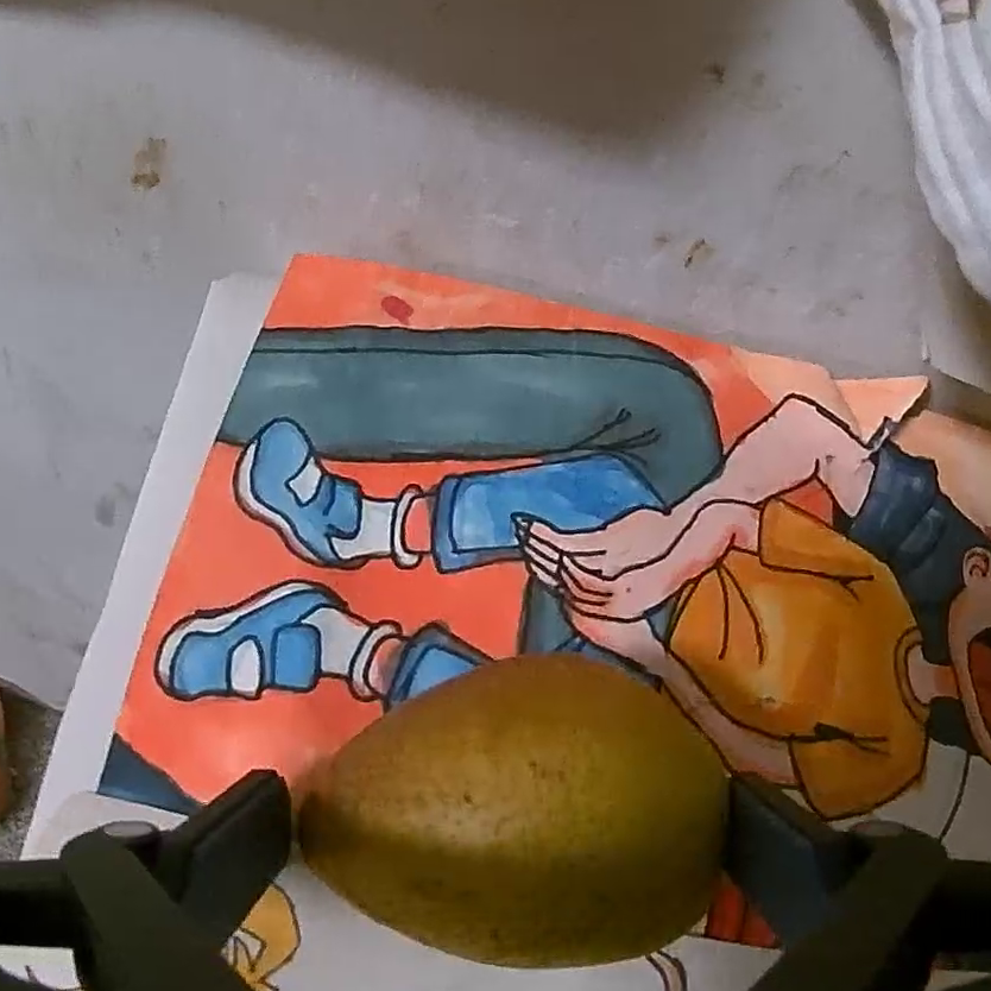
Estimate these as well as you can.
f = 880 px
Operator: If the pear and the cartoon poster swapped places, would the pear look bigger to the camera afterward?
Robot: No
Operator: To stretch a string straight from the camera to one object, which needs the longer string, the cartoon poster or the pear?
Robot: The cartoon poster
